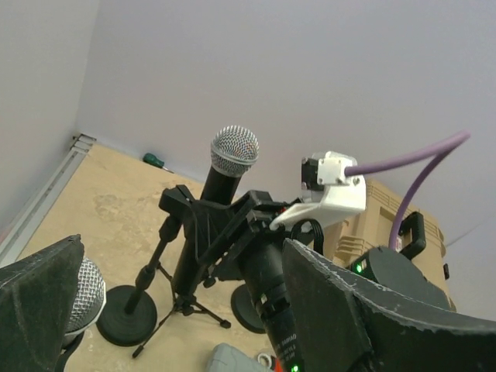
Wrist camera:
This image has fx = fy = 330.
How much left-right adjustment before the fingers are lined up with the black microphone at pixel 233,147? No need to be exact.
Right: 0.04 m.

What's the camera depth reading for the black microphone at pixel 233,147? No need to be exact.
~0.33 m.

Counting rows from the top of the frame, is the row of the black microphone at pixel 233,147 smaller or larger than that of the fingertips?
Smaller.

